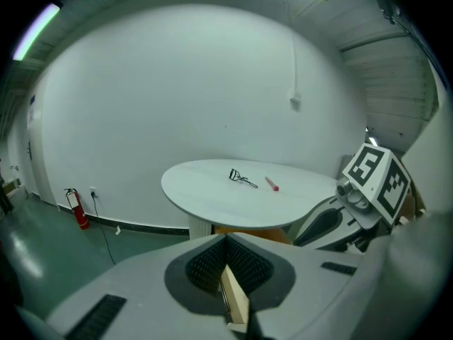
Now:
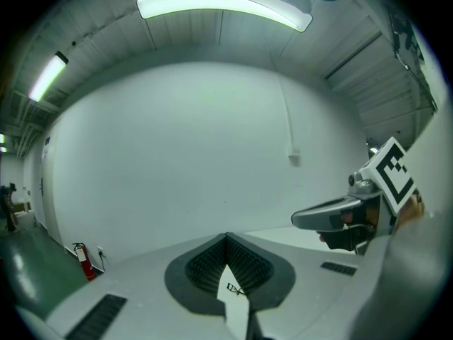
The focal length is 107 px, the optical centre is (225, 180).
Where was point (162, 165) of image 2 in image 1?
[166, 89]
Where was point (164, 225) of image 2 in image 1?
[164, 149]
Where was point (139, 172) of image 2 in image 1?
[141, 97]
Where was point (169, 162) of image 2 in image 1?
[174, 86]
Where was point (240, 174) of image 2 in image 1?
[243, 104]
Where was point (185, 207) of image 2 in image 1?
[187, 129]
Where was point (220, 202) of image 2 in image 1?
[222, 127]
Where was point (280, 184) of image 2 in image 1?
[279, 122]
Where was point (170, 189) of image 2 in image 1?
[173, 111]
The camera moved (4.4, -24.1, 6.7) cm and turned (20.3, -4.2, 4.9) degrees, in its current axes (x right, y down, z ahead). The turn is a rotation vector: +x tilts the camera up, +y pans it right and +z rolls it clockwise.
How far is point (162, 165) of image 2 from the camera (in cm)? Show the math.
In image 1: (166, 89)
Lens distortion: too large to triangulate
Estimated depth ≈ 64.8 cm
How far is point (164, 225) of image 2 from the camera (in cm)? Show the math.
In image 1: (164, 149)
Lens distortion: too large to triangulate
Estimated depth ≈ 64.5 cm
